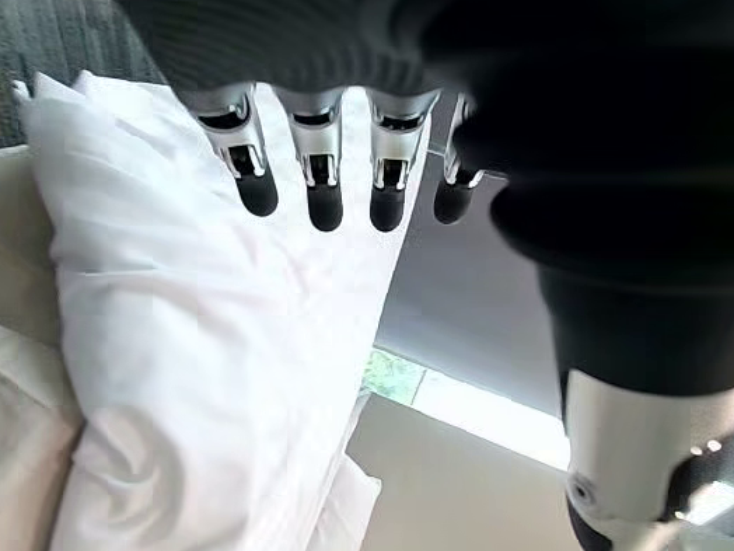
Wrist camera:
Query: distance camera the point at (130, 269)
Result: 280 millimeters.
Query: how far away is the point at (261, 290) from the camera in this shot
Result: 344 millimeters.
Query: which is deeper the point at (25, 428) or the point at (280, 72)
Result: The point at (25, 428).
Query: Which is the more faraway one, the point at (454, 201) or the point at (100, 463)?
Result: The point at (100, 463).
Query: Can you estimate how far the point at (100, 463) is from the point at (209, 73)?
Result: 214 millimeters.
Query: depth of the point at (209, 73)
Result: 83 millimeters.
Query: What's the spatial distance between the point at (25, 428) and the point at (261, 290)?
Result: 167 millimeters.
